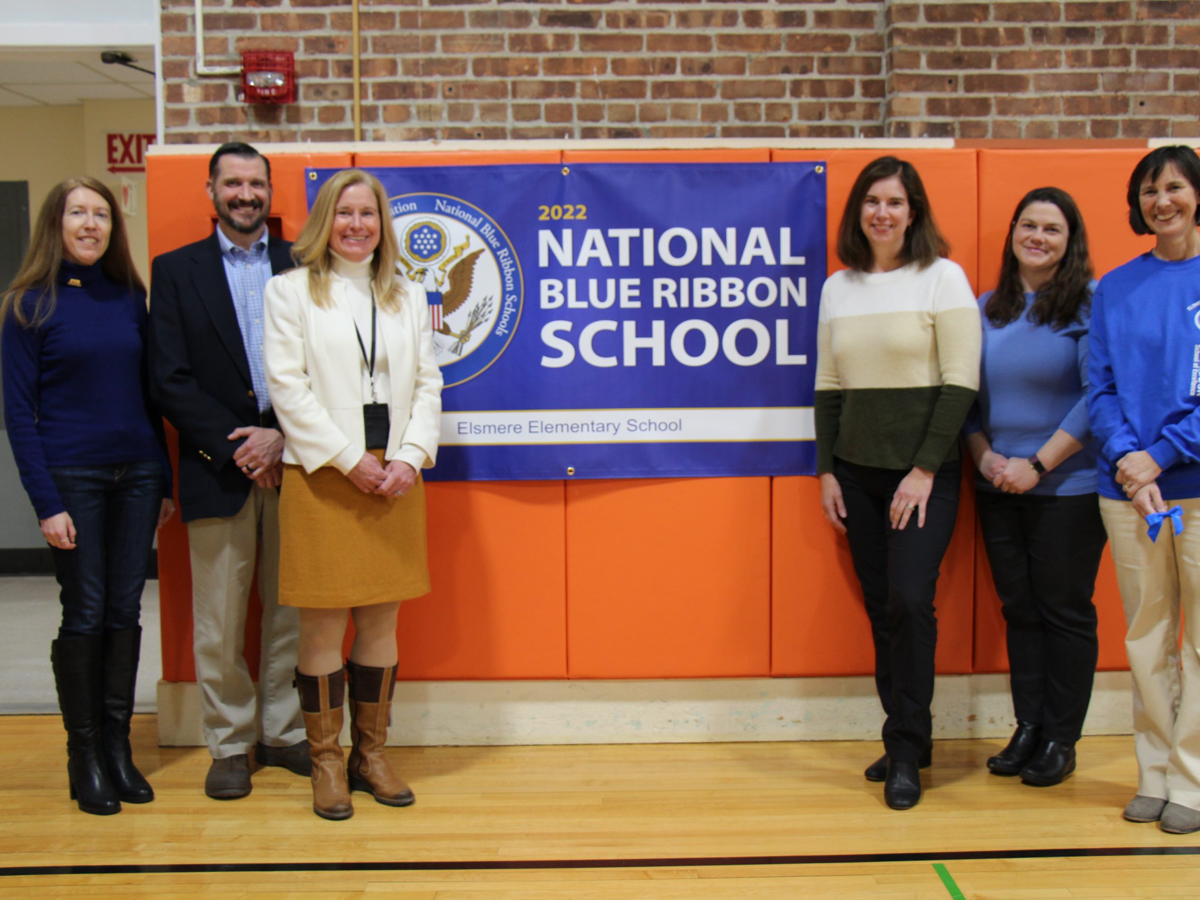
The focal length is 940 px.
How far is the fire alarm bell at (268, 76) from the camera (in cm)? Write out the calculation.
Edge pixels: (241, 76), (295, 76)
True size: about 20.9 cm
Size in the image = 295 - 241 = 54 px
Depth = focal length * true size / size in the image = 940 * 20.9 / 54 = 363.8 cm
